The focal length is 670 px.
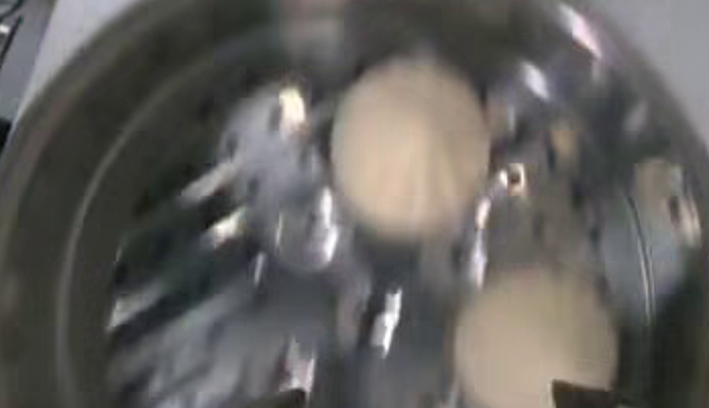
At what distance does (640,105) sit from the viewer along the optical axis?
0.27 m

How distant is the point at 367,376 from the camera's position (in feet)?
1.04

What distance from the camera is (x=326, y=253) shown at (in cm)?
32.5

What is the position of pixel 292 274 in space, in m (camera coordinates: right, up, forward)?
(-0.029, -0.034, 0.323)

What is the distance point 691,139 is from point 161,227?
23.7 cm

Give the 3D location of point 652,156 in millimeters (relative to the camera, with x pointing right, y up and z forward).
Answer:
(126, 20, 276)

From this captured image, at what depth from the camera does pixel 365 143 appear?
0.29 metres

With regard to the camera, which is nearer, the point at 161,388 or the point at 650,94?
the point at 650,94

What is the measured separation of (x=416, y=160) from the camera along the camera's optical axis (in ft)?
0.94

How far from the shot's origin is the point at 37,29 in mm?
1034

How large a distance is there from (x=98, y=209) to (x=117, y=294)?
4.0cm

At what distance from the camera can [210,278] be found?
32.2 cm

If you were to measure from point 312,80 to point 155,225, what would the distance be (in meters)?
0.10

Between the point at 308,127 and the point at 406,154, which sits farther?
the point at 308,127

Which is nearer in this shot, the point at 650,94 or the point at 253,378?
the point at 650,94

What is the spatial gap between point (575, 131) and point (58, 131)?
21.5 cm

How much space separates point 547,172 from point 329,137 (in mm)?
106

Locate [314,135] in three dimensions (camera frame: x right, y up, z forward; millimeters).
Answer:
(-19, 33, 334)

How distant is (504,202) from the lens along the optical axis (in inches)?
12.84

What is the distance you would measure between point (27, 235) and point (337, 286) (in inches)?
5.19

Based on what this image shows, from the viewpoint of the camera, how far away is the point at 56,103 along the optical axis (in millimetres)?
263
